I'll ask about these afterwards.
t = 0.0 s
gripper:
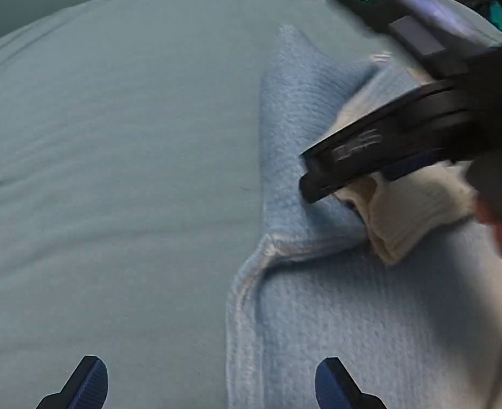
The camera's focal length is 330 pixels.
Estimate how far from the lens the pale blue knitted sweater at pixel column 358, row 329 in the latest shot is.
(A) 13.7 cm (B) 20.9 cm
B

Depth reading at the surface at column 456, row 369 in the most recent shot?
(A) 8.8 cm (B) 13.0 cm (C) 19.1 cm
C

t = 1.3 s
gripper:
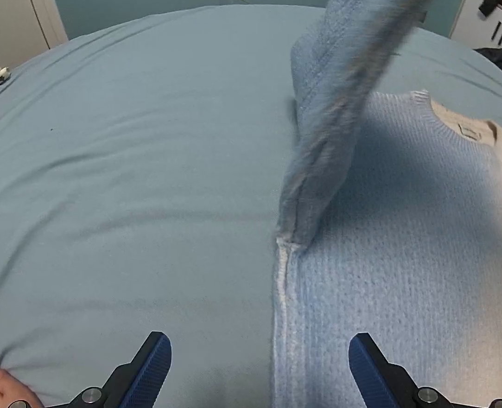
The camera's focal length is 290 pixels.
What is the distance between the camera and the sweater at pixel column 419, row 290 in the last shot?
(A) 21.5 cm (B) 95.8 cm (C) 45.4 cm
A

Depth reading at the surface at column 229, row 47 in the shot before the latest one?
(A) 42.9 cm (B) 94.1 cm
A

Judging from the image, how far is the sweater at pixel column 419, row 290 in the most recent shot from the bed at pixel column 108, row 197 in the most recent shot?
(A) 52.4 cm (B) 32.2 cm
B

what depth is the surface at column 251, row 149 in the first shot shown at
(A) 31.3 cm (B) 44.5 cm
A

